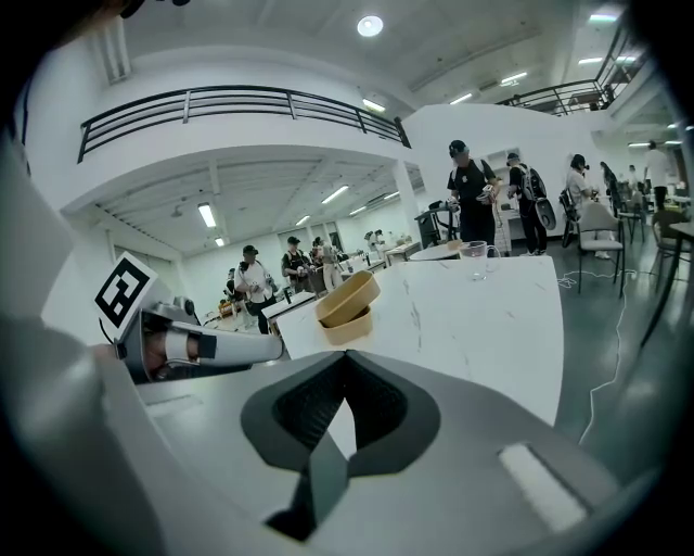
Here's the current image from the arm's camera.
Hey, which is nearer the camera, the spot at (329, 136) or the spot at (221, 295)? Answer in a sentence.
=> That's the spot at (329, 136).
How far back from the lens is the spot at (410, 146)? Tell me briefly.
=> 3.74 meters.
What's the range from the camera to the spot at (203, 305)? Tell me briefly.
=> 4.32 meters or so.
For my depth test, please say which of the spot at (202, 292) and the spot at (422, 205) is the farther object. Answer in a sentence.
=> That would be the spot at (422, 205).
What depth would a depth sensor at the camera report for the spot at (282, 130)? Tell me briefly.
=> Roughly 1.75 meters.
